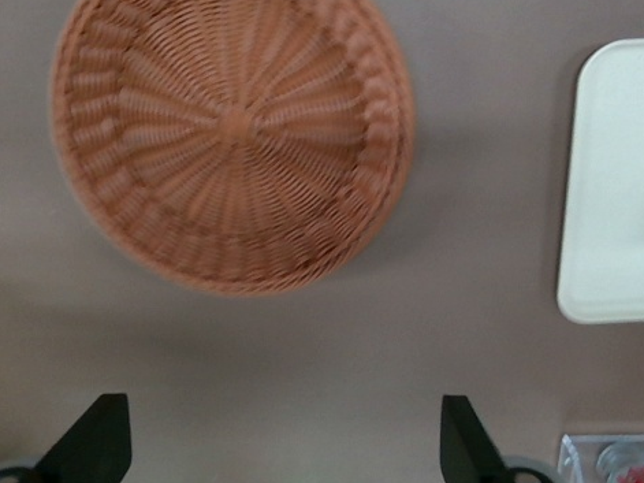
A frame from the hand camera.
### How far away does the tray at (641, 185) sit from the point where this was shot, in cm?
48.2 cm from the camera.

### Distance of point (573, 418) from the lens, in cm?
About 58.3 cm from the camera.

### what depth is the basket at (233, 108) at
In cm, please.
About 46.1 cm.

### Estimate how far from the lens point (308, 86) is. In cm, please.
Estimated at 45.0 cm.

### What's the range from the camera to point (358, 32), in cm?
40.3 cm.

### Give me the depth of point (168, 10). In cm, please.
Roughly 43.3 cm.

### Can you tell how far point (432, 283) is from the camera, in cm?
It's 52.9 cm away.

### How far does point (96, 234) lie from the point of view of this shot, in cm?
52.4 cm.

